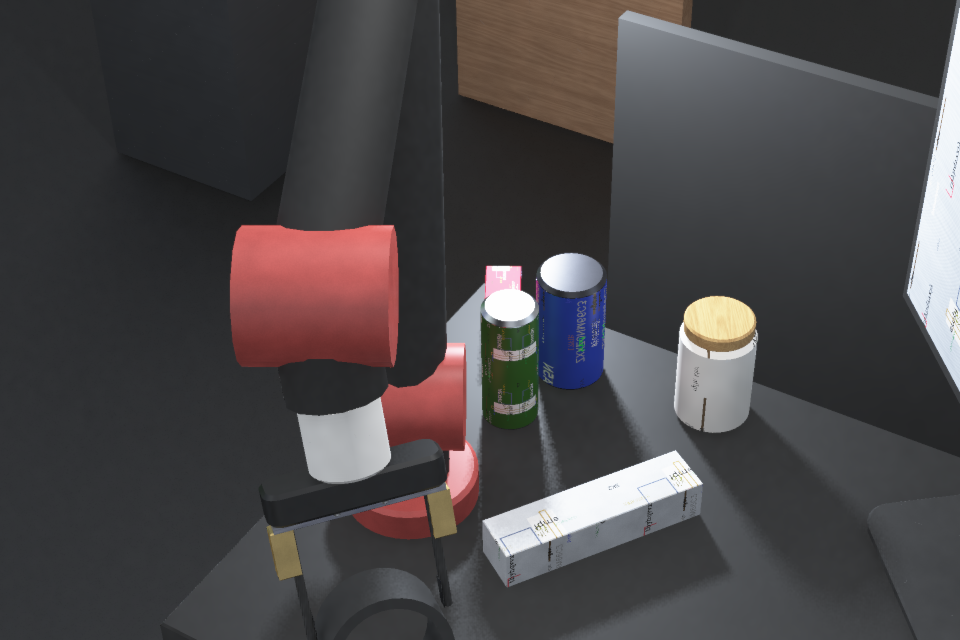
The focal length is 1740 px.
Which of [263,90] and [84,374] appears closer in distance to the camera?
[84,374]

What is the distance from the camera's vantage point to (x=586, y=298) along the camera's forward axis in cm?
160.7

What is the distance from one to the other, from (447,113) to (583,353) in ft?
5.726

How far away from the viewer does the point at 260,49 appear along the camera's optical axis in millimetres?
2989

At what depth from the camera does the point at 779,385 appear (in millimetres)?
2106

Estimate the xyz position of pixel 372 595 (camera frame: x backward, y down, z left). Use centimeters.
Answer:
(-121.5, 19.2, 7.5)

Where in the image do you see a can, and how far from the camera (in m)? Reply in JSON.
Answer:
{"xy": [510, 359], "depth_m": 1.579}

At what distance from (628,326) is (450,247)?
34.39 inches

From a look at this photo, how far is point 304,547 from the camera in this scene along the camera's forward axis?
153.1cm

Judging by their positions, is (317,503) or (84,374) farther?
(84,374)

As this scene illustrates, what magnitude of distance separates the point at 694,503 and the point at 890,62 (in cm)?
211.9

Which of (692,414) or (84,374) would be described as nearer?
(692,414)

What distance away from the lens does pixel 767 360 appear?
2093 millimetres

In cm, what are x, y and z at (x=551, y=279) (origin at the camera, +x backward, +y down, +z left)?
(-161.9, -3.8, -6.6)

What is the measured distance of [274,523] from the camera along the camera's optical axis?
1.175 metres

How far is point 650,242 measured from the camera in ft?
6.837

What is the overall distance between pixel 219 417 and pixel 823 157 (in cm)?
116.8

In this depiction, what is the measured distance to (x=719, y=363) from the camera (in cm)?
157.1
